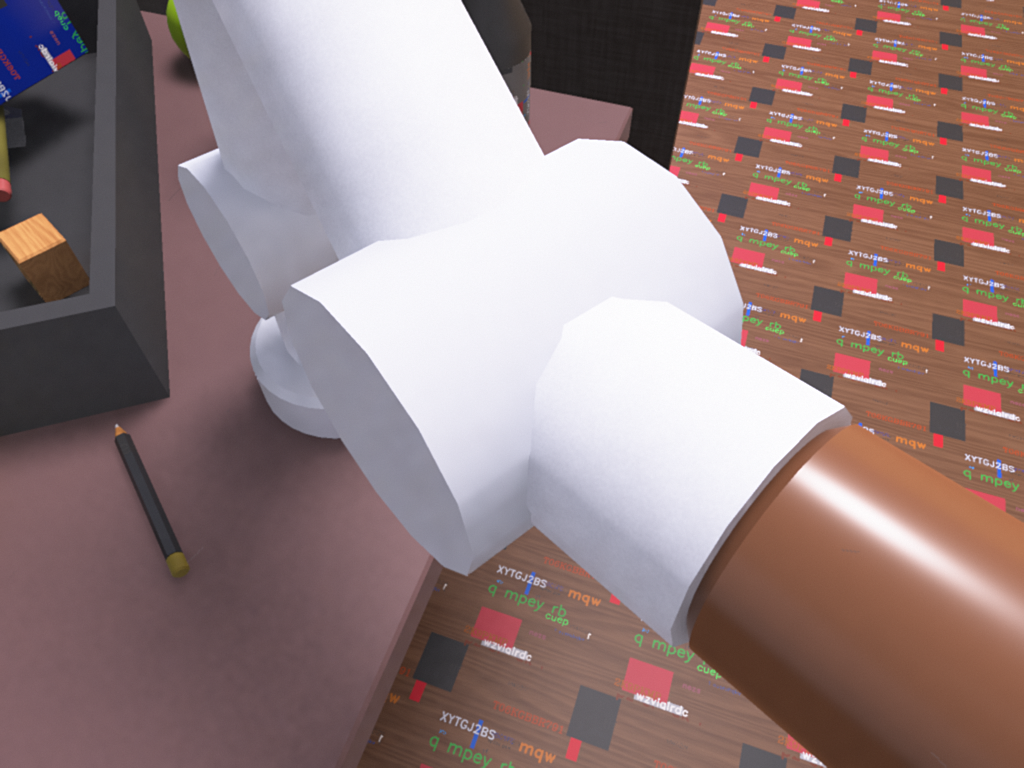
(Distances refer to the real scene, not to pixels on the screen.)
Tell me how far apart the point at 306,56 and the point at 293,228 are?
0.150 meters

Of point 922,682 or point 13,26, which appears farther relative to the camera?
point 13,26

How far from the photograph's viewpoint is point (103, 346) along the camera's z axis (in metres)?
0.387

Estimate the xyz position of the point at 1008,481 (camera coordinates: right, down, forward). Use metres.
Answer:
(0.721, 0.142, 1.110)

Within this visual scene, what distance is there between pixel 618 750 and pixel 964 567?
34.66 inches

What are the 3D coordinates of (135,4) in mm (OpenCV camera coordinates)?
(-308, -310, 625)

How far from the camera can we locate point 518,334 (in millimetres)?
144

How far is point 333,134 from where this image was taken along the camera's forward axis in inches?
6.49

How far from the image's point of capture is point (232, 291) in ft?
1.572

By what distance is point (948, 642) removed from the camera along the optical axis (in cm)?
10.6

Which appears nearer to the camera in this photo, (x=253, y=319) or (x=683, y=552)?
(x=683, y=552)

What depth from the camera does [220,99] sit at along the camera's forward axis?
26.5 cm

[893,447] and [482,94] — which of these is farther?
[482,94]

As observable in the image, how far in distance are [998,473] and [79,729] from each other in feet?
3.925

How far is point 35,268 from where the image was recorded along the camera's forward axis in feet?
1.464

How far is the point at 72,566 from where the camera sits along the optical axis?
368 mm

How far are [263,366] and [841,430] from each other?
0.326 metres
